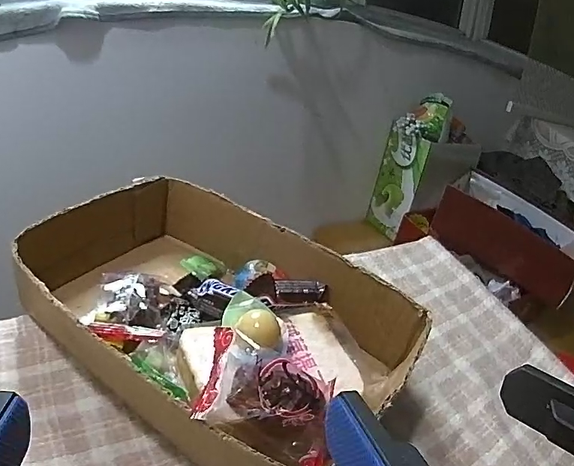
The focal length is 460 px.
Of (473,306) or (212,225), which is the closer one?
(212,225)

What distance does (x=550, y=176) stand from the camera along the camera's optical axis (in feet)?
3.45

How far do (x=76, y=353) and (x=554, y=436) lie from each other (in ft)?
0.87

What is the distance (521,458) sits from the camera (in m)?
0.28

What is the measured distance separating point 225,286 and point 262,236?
0.171 feet

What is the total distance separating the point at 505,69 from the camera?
3.391 feet

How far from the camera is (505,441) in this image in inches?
11.45

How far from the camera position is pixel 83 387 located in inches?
10.21

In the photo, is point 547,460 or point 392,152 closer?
point 547,460

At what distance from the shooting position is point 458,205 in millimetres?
819

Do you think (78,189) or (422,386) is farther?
(78,189)

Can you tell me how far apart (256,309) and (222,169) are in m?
0.54

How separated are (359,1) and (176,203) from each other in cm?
150.6

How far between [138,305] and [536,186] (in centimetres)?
104.1

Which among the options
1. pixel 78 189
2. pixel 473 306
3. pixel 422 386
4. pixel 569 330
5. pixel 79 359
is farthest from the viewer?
pixel 569 330

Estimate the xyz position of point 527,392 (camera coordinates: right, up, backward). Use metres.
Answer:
(0.082, -0.049, -0.132)

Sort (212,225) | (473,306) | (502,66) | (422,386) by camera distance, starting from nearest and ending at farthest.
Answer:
(422,386)
(212,225)
(473,306)
(502,66)

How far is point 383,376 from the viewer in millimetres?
319

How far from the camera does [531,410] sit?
5.11 inches

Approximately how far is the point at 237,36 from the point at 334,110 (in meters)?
0.25

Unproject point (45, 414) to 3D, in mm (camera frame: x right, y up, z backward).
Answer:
(-142, -110, -235)

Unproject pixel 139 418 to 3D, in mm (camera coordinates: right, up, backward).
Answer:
(-86, -112, -252)

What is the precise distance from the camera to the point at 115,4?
0.55 m
